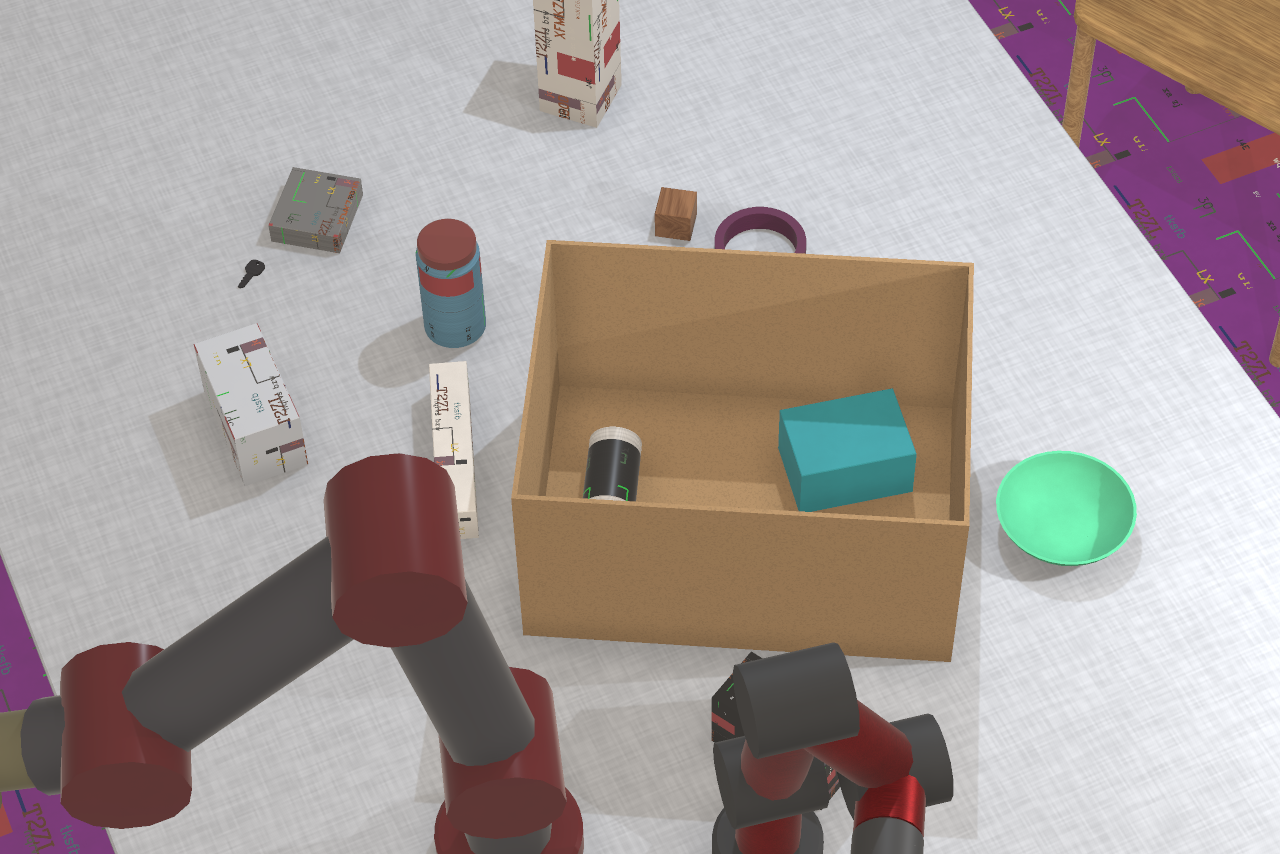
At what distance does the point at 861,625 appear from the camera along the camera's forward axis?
2592 mm

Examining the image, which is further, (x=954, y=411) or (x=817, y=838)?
(x=954, y=411)

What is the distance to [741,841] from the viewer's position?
245.8 cm

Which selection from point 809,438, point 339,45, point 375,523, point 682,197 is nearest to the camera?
point 375,523

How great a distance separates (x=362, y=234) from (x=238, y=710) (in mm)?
898

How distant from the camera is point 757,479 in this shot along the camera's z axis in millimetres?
2755

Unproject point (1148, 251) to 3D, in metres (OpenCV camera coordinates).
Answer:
(0.526, -0.182, 2.927)

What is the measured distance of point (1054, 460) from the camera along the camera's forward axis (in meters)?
2.73

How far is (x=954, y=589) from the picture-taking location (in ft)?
8.31

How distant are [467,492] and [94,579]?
366 mm

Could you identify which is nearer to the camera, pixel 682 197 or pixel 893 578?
pixel 893 578

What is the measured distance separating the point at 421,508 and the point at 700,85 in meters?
1.09

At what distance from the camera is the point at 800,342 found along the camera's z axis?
274.1 centimetres

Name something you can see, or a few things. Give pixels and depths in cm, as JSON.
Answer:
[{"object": "box", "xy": [316, 210], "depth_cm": 294.2}]

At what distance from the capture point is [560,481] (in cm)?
275.7

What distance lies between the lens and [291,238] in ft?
9.65

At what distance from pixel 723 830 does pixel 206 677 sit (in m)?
0.55

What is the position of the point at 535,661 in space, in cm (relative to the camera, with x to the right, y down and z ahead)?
(-9.7, 21.9, 263.6)
